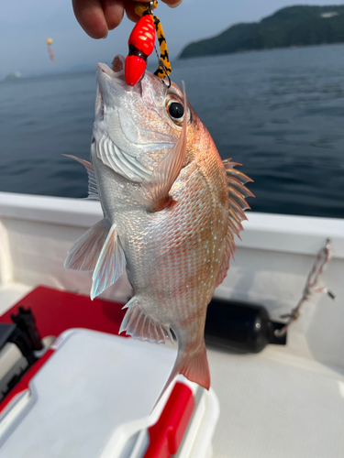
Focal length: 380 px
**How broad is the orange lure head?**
about 0.7 in

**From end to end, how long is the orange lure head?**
about 2.1 in

